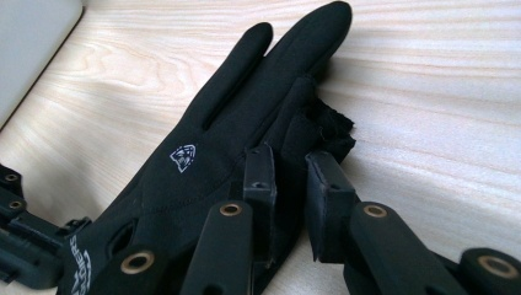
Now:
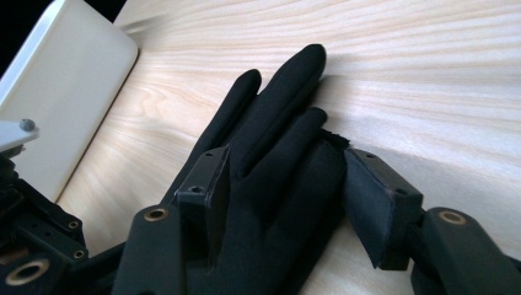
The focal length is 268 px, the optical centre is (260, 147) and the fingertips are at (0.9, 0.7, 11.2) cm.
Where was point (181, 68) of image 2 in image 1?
[128, 25]
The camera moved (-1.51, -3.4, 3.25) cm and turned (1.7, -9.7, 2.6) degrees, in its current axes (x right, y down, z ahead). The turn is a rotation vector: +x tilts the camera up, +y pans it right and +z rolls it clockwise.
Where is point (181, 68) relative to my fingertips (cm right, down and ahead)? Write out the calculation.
Match in image 1: (128, 25)
Lens distortion: small
Corrected for the turn = (128, 25) rotated by (-1.7, 9.7, -2.6) degrees = (177, 47)
Shift in y = 47 − 68 = -21 px
Pixels from centre = 47 − 147 = -100 px
Depth = (focal length × move down − pixels from centre × move ahead) ÷ shift = (268 × (-3.4) − (-100) × 3.25) ÷ (-21) = (-911.2 − (-325)) ÷ (-21) = -586.2 ÷ (-21) = 27.9 cm
Right of the camera = (x − centre x) × depth ÷ focal length = (181 − 260) × 27.9 ÷ 268 = -8.2 cm
Down from the camera = (y − centre y) × depth ÷ focal length = (68 − 147) × 27.9 ÷ 268 = -8.2 cm
Offset = (right, down, depth) − fingertips = (-8.2, -8.2, 27.9) − (0.9, 0.7, 11.2) = (-9.1, -8.9, 16.7) cm
If I closed now, would that point be between the fingertips? no
